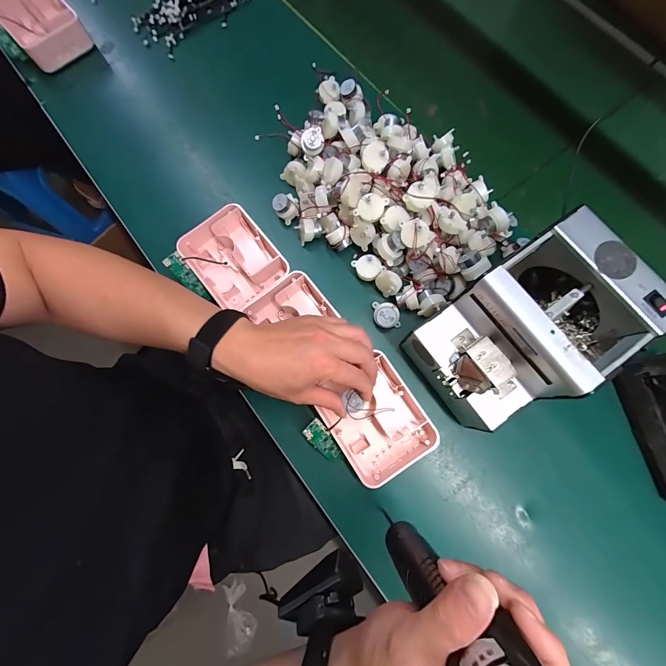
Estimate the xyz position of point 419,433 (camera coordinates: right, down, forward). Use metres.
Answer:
(0.103, 0.120, 0.375)

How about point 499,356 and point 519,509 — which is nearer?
point 499,356

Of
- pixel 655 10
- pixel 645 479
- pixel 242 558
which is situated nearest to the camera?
pixel 645 479

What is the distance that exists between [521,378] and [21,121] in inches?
46.37

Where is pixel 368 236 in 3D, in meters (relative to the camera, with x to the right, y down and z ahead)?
(0.045, -0.123, 0.398)

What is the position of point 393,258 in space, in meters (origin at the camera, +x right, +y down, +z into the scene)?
(0.076, -0.092, 0.390)

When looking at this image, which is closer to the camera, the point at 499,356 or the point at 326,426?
the point at 499,356

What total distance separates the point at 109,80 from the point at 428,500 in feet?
2.674

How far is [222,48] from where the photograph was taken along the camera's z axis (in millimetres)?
532

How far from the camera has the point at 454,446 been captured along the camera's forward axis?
1.248ft

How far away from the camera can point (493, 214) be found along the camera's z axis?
0.387 metres

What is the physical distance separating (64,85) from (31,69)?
0.142 feet

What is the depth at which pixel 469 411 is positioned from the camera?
352mm

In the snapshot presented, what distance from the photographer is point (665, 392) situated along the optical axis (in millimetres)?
350

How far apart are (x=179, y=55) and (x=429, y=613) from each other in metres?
0.787

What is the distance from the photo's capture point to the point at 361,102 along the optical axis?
0.459m

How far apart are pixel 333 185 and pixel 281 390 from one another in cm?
25.8

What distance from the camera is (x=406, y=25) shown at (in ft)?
2.293

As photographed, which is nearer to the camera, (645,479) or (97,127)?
(645,479)

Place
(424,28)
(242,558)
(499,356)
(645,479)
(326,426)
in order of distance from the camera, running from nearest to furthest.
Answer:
(499,356) < (326,426) < (645,479) < (242,558) < (424,28)

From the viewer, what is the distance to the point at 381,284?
0.398 m

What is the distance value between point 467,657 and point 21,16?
94.7 centimetres

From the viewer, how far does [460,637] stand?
0.155 metres
